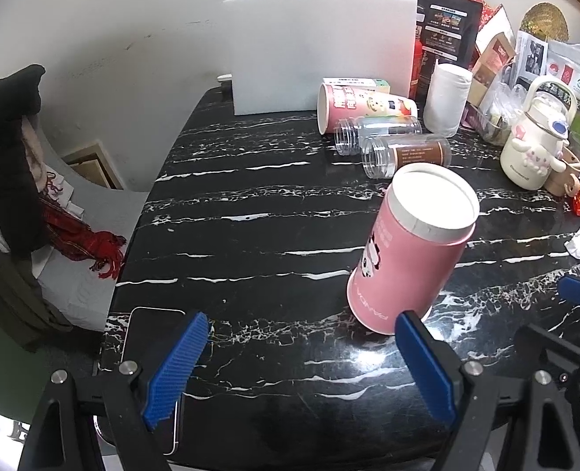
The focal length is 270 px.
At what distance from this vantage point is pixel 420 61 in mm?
419

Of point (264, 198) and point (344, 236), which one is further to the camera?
point (264, 198)

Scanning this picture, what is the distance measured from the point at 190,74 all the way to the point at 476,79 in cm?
71.1

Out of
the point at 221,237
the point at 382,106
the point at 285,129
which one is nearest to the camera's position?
the point at 221,237

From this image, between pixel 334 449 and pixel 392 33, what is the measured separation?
0.596m

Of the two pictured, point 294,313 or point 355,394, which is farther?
point 294,313

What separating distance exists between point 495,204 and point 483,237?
82 mm

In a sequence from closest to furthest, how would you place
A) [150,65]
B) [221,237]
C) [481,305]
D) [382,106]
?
[481,305] → [221,237] → [382,106] → [150,65]

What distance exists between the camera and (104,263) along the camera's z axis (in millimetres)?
657

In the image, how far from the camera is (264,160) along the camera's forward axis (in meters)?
0.404

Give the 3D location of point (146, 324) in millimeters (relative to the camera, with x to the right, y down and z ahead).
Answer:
(-151, 93, 245)

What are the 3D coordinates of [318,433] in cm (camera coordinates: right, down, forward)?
(2.2, 16.5, 18.1)

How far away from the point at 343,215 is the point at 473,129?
16.08 inches

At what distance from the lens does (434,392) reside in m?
0.070

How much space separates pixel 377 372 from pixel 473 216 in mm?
156

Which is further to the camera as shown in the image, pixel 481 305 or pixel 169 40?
pixel 169 40

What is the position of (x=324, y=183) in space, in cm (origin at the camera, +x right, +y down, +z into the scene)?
(4.7, -7.1, 36.2)

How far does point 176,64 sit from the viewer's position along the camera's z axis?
1.943 ft

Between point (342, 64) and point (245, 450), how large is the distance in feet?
1.901

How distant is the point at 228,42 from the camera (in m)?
0.411

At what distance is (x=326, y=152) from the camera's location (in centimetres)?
40.8

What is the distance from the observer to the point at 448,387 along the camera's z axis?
0.062 m

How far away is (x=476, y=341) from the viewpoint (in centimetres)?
21.0
